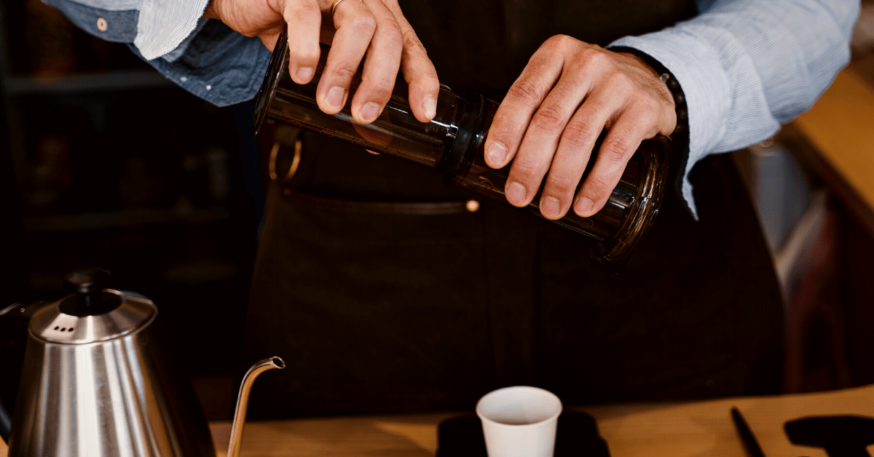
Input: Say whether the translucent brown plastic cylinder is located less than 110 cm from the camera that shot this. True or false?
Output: True.
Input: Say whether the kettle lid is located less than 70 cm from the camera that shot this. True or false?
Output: True.
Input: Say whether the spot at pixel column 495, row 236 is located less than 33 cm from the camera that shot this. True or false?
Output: False.
